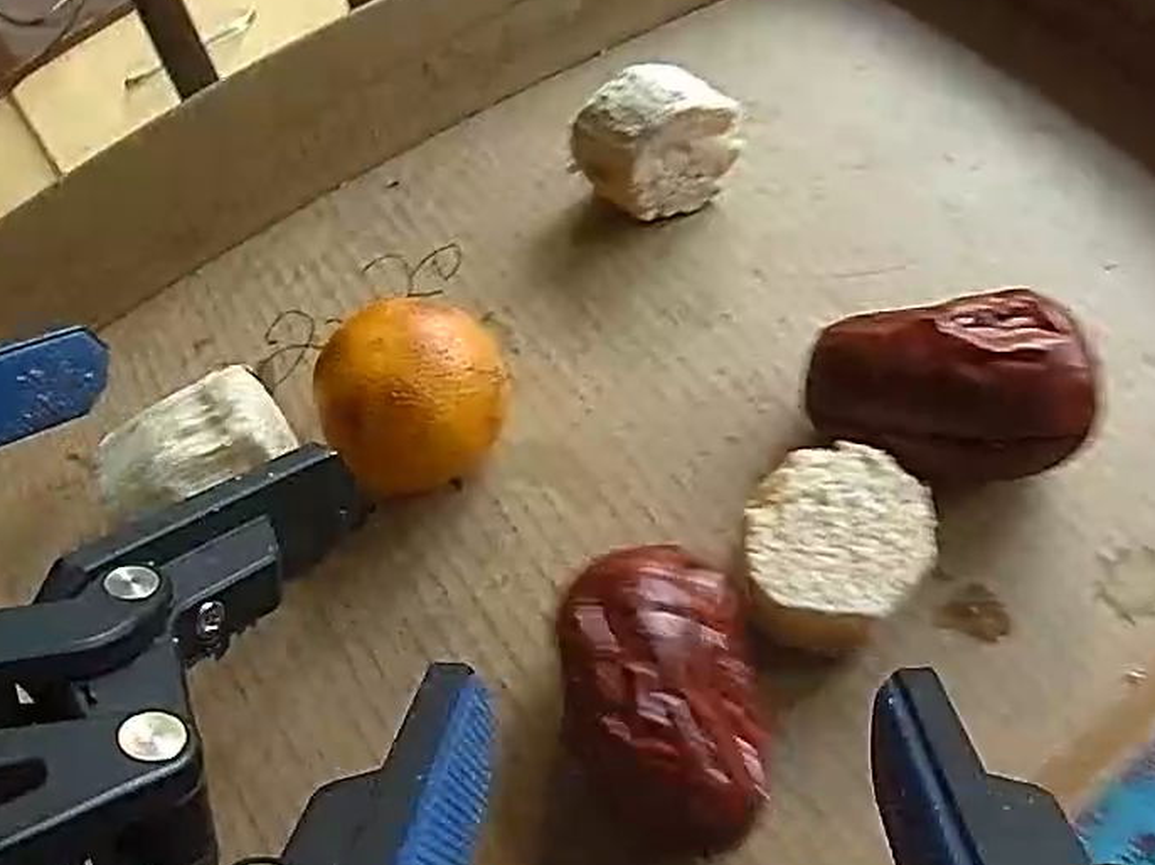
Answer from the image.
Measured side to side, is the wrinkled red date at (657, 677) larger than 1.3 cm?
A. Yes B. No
A
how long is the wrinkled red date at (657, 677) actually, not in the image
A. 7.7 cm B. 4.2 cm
B
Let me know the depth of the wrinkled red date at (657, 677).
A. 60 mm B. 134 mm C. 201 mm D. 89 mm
B
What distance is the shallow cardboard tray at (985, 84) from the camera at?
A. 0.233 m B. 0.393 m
A
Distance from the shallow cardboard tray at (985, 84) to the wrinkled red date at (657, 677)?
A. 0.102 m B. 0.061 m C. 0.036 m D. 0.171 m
D
